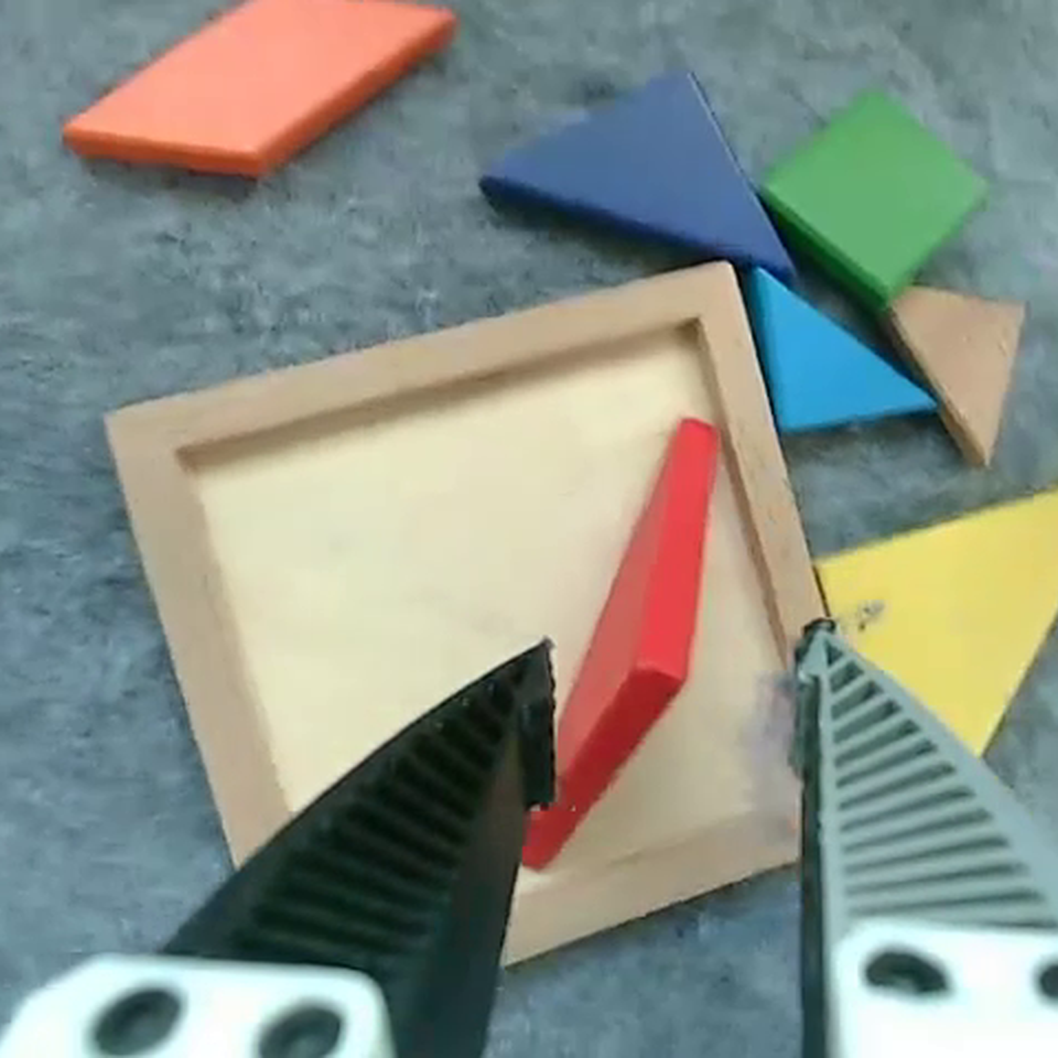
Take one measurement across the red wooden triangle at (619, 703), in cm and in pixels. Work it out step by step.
Physical size ≈ 8.1 cm
Edges: (559, 853), (718, 459)
Size in the image = √((718 - 559)² + (853 - 459)²) = 425 px
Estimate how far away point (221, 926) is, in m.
0.082
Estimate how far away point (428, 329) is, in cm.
19.6
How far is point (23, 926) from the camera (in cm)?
18.1
